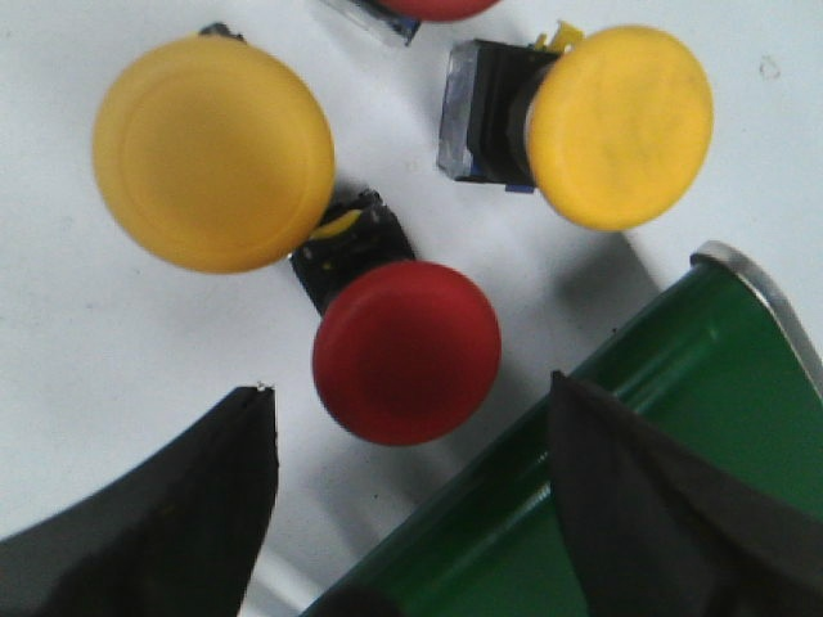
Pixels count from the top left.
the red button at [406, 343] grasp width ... 3.7 centimetres
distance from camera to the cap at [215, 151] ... 10.4 centimetres
